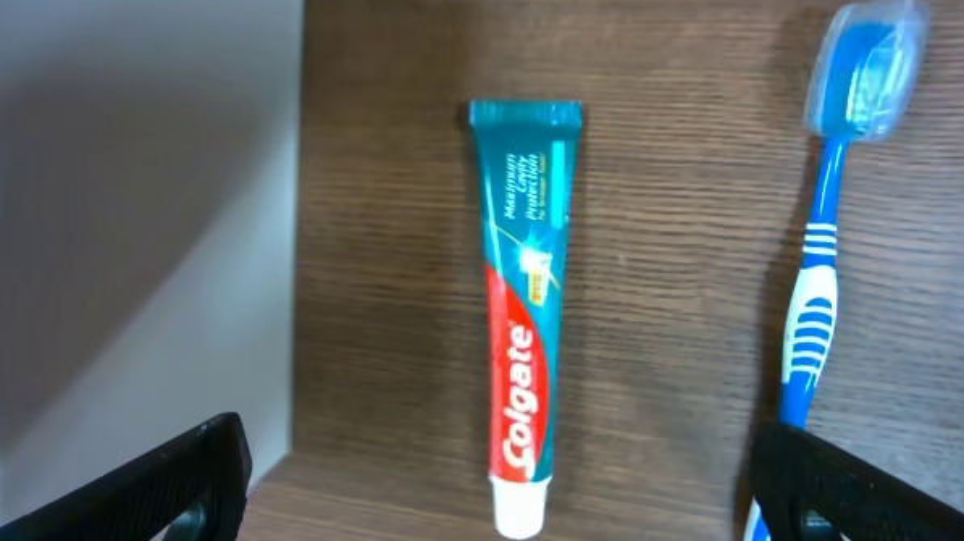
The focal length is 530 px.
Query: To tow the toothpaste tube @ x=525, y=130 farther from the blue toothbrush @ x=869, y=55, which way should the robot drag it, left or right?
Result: Left
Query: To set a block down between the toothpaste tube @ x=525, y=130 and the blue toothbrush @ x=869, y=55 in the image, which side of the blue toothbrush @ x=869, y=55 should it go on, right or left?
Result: Left
